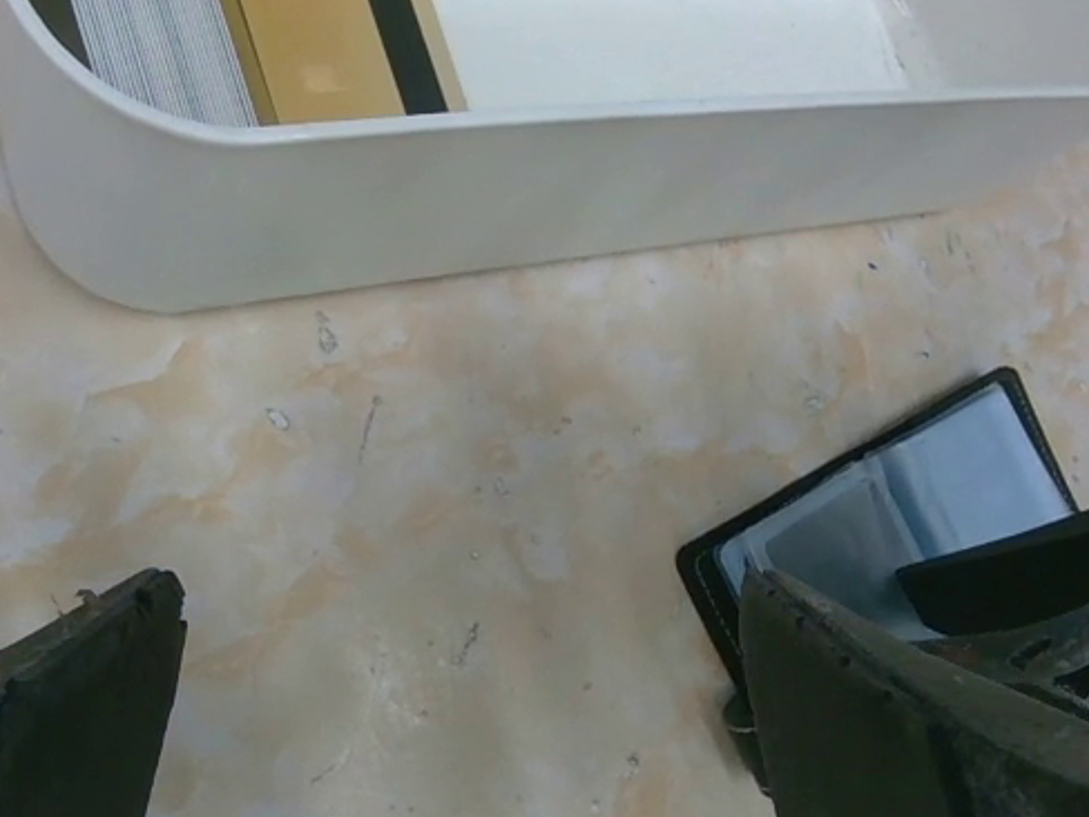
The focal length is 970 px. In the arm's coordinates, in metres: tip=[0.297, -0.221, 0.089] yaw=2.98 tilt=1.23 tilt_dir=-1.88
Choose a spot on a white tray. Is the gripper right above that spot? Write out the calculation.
White tray: at (735, 130)
Where the gripper would land: (327, 658)
Offset right in the picture ≈ 0.065 m
Offset up in the picture ≈ 0.106 m
Picture right, in the arm's axes = (cos(yaw), sin(yaw)) = (cos(2.98), sin(2.98)) = (-0.987, 0.161)
Picture up, in the arm's axes = (-sin(yaw), cos(yaw)) = (-0.161, -0.987)
Move = offset right × picture right + offset up × picture up = 0.065 × (-0.987, 0.161) + 0.106 × (-0.161, -0.987) = (-0.081, -0.094) m
Goal = tip + move = (0.297, -0.221) + (-0.081, -0.094) = (0.216, -0.315) m
Distance to move = √((-0.081)² + (-0.094)²) = 0.124 m
Lined up (within 0.02 m)? 0.124 ≥ 0.02, so no
